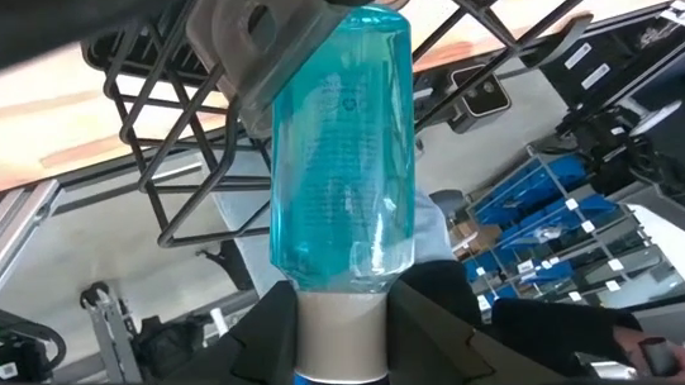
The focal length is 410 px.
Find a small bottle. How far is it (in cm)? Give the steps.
Location: (343, 176)
Edge pixels: (272, 194), (413, 194)
Span in the image = 413 - 272 = 141 px
Real span ~ 3.2 cm
Depth = focal length * real span / span in the image = 410 * 3.2 / 141 = 9.3 cm
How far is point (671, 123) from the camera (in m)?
2.214
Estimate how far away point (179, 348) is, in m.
2.893
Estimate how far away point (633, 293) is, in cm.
413.3
